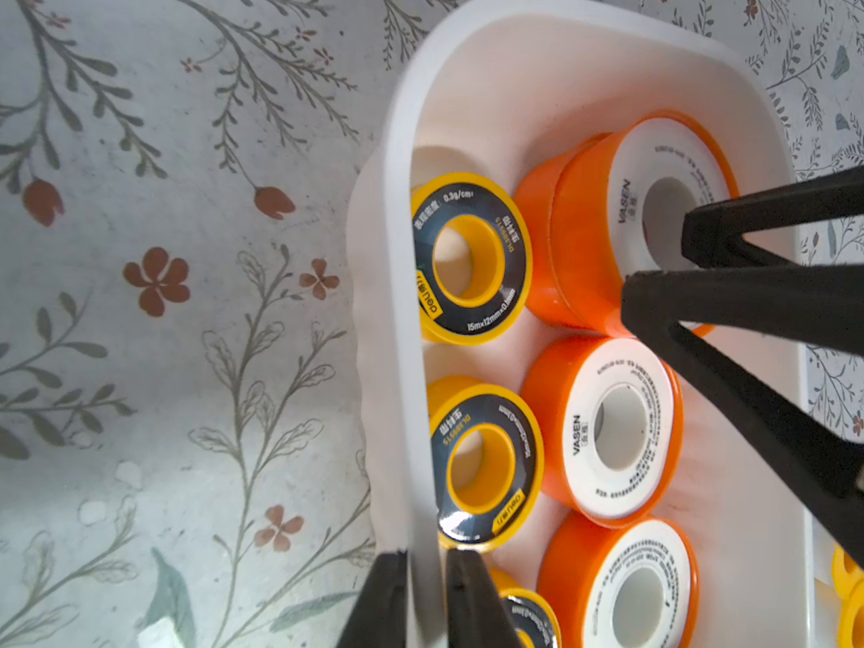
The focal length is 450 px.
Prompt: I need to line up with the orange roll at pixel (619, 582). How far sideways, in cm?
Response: 6.9 cm right

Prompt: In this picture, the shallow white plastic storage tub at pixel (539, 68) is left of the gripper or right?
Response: Right

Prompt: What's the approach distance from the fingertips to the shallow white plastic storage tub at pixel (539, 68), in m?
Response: 0.092 m

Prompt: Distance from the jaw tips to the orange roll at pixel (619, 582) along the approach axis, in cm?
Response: 4.8 cm

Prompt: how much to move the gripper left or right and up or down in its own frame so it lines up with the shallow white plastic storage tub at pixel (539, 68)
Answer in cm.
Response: 3.0 cm right, 9.1 cm up

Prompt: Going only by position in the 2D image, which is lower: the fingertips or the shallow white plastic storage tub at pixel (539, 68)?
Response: The fingertips

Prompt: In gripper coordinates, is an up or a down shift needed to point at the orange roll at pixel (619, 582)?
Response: Down

